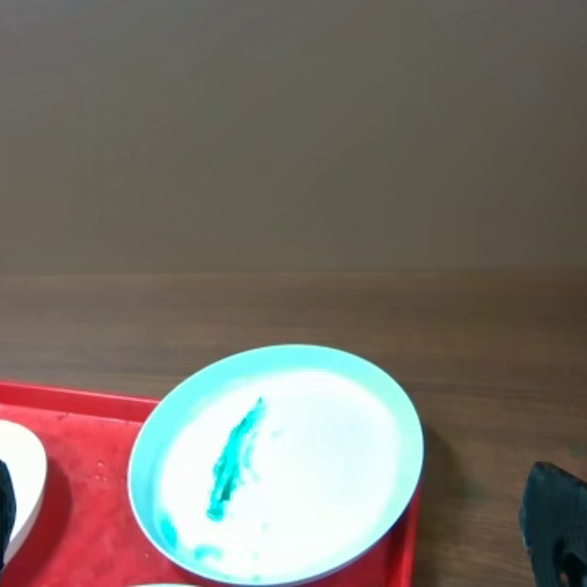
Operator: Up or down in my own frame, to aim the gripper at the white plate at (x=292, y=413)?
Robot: Down.
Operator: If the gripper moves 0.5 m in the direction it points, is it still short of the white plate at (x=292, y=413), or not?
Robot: No.
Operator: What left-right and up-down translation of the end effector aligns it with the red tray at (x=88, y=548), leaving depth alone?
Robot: 0.107 m to the left, then 0.197 m down.
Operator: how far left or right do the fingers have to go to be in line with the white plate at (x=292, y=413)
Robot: 0.016 m to the right.
